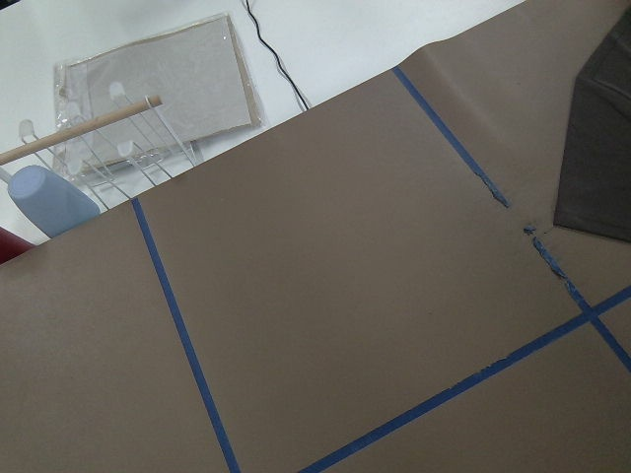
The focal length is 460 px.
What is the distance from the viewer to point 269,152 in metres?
0.616

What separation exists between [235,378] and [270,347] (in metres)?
0.051

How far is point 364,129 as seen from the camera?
60.9 centimetres

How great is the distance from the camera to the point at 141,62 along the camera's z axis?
0.851m

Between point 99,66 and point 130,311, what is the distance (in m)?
0.550

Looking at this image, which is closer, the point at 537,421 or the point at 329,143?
the point at 537,421

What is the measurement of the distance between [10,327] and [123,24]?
636mm

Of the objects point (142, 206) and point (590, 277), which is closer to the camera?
point (590, 277)

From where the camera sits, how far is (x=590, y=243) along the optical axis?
0.509m

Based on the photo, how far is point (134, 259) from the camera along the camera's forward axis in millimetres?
580

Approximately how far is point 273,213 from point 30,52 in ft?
2.319

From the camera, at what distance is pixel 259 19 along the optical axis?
862mm

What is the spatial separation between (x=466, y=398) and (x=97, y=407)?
0.402m

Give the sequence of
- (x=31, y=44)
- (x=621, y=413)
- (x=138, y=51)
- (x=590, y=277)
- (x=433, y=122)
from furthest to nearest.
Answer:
1. (x=31, y=44)
2. (x=138, y=51)
3. (x=433, y=122)
4. (x=590, y=277)
5. (x=621, y=413)

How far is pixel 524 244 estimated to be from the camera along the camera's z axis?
519 millimetres

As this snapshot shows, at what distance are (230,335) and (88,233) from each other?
0.247 metres

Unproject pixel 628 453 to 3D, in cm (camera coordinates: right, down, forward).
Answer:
(29.3, 20.1, 42.6)

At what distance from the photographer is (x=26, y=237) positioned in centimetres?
71.4

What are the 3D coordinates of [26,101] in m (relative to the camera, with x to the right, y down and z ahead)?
(-0.547, -0.259, 0.861)

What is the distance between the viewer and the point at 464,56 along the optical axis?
2.074 feet

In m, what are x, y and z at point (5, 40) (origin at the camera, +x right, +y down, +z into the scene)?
(-0.641, -0.410, 0.939)

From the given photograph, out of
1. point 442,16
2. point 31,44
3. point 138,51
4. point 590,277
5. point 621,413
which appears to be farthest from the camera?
point 31,44

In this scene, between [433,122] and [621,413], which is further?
[433,122]
